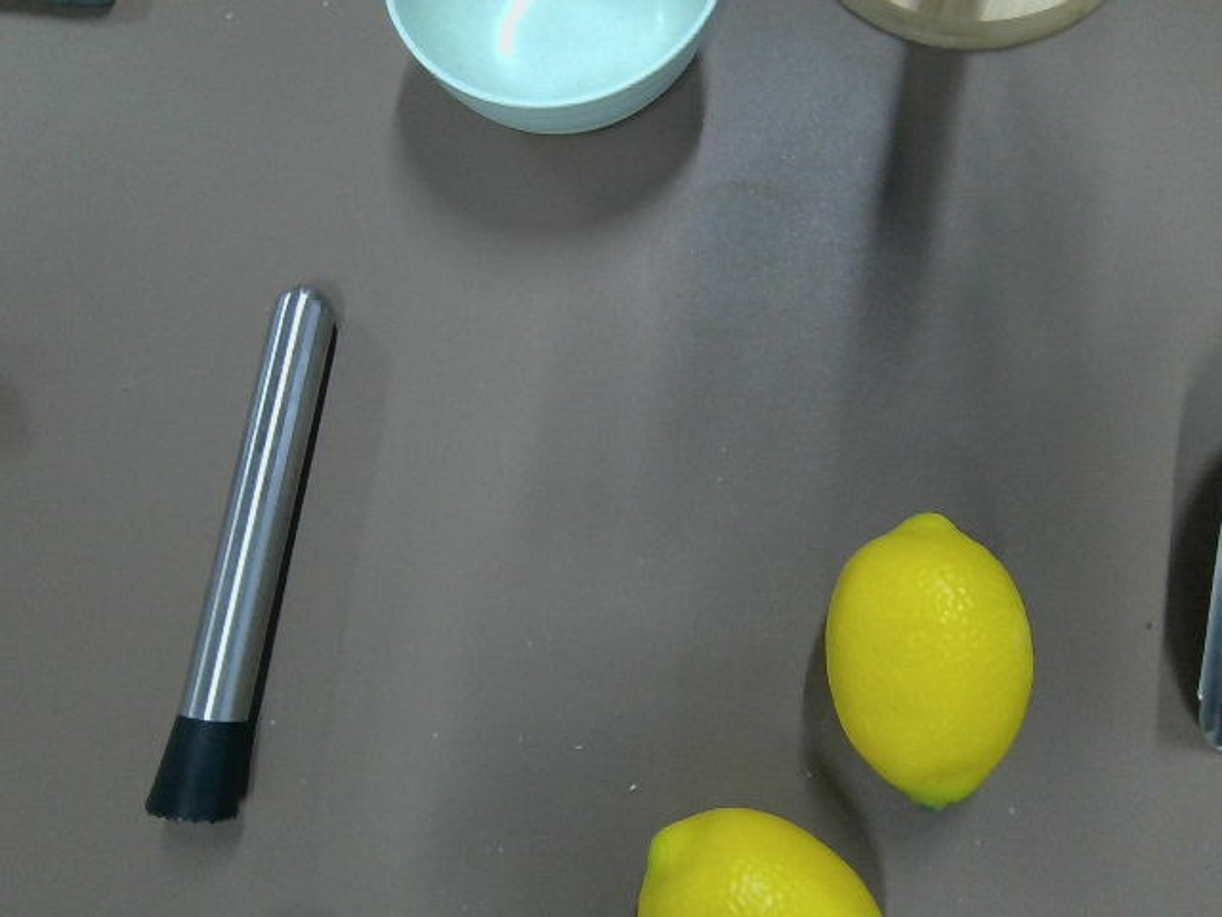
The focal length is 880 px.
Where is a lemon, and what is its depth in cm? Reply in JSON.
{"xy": [930, 667], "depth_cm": 26.6}
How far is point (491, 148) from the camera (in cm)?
38.5
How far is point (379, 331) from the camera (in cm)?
37.3
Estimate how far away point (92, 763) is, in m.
0.349
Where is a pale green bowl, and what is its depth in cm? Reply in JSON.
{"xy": [537, 65], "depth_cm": 38.4}
